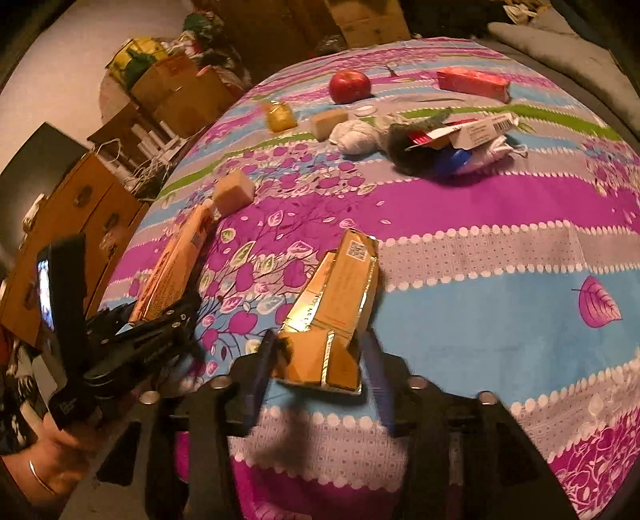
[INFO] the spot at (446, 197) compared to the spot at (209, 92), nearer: The spot at (446, 197)
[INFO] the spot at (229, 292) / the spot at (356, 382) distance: 14cm
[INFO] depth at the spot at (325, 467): 10cm
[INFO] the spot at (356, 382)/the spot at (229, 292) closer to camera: The spot at (356, 382)
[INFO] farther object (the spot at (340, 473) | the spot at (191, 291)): The spot at (191, 291)
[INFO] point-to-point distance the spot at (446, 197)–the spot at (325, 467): 21cm
